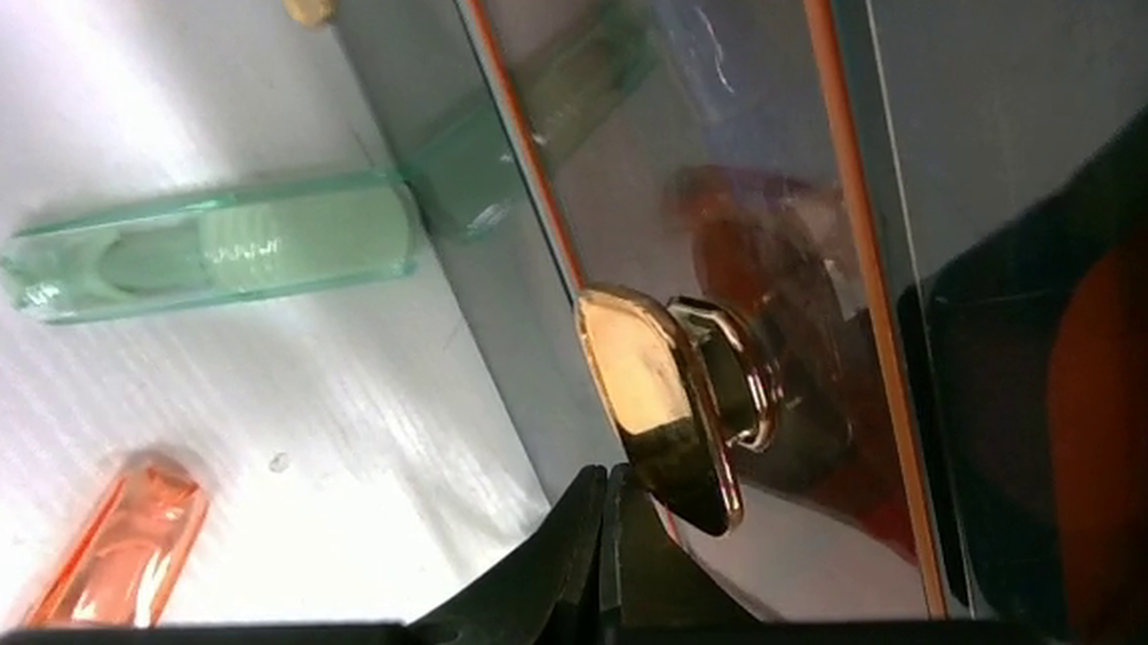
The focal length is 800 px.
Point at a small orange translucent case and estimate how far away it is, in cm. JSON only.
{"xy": [125, 561], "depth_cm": 17.9}
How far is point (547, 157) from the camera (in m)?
0.128
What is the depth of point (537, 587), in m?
0.087
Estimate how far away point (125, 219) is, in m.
0.170
